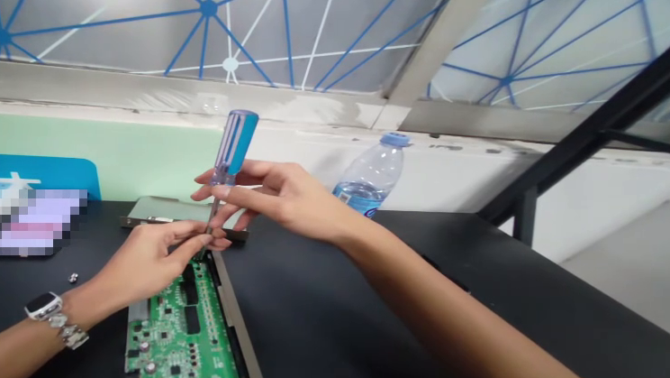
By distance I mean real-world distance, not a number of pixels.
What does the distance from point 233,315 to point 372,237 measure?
15.4cm

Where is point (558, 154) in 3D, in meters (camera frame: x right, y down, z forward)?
(0.329, -0.075, 0.649)

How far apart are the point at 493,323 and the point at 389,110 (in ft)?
1.398

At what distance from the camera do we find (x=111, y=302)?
17.7 centimetres

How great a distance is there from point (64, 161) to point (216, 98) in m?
0.257

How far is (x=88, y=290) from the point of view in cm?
17.0

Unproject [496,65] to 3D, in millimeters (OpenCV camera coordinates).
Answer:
(256, -288, 653)

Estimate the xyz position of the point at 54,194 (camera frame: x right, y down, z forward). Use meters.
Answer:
(-0.385, 0.011, 0.294)

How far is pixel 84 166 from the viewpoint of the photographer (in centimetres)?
31.8

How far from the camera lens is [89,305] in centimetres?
16.4

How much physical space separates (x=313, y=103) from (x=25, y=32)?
1.392ft

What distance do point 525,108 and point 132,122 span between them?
76.3 centimetres

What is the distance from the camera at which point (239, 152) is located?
20.2cm

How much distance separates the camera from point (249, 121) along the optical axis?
19.0cm

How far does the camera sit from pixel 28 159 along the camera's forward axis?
0.275m

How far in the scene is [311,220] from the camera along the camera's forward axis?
0.220 meters

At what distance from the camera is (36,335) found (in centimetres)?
13.1

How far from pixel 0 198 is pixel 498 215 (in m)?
0.859
